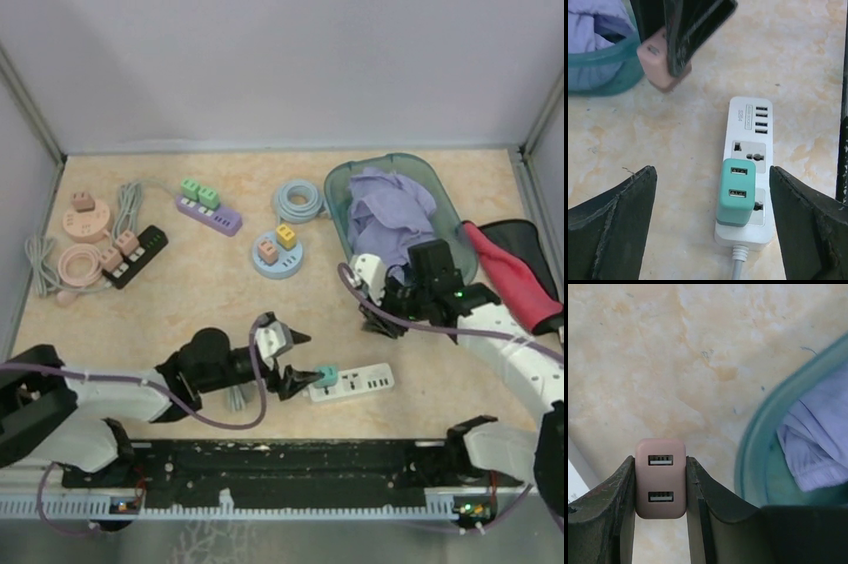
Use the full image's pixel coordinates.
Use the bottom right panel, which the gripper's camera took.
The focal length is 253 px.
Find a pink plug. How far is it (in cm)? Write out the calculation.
Position in the image: (660, 478)
Edge pixels: (660, 439), (660, 518)
Span in the image = 518 - 439 = 79 px
Actual span ≈ 3.9 cm
Distance from the camera = focal length * actual span / span in the image = 253 * 3.9 / 79 = 12.5 cm
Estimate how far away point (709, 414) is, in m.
0.236
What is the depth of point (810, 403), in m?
0.211
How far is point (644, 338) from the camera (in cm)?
22.9
